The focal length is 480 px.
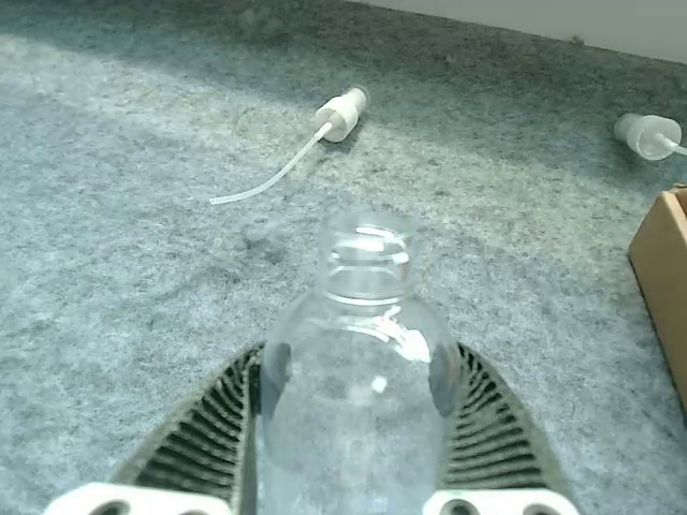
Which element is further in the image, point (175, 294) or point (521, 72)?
point (521, 72)

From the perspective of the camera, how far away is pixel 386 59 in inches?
14.48

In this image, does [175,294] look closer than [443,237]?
Yes

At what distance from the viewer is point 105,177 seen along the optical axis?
28.1cm

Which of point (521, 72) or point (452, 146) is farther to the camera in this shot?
point (521, 72)

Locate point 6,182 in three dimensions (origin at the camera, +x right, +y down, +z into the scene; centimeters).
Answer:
(-19.9, -4.3, 27.6)

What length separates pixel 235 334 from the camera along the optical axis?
0.22 meters

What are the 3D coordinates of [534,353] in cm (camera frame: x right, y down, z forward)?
(7.8, 4.2, 21.3)

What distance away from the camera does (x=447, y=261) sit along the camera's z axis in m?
0.24

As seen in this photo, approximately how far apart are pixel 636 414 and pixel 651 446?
13 millimetres

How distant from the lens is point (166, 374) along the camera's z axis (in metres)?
0.20

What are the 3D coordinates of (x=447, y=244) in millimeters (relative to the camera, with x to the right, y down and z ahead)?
(48, -7, 253)

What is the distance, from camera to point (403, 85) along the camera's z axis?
34.6 cm

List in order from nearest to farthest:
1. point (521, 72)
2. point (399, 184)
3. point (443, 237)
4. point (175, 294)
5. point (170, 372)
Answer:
point (170, 372) → point (175, 294) → point (443, 237) → point (399, 184) → point (521, 72)

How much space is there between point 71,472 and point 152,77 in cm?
27.2

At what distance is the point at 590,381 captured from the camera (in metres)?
0.20

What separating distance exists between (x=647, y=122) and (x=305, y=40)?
252 mm

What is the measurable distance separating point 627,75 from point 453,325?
0.26 metres

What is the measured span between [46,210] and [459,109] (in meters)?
0.26

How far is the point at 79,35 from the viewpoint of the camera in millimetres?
385

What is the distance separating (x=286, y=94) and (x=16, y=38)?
9.27 inches

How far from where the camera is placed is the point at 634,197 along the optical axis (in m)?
0.28

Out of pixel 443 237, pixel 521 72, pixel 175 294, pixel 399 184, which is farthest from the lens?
pixel 521 72
